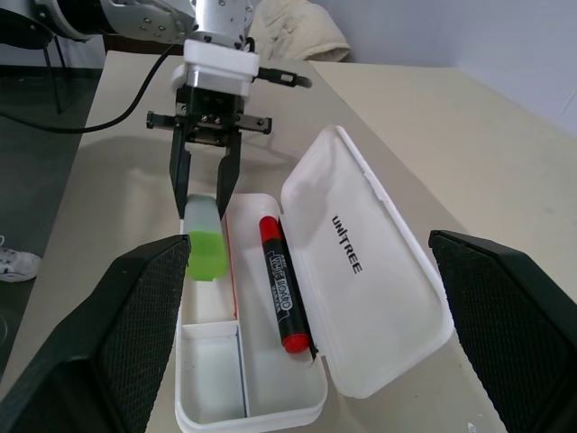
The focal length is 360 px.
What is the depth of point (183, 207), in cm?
28.6
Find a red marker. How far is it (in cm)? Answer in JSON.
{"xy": [295, 338], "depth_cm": 22.4}
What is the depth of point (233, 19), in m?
0.300
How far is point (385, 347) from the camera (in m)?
0.186
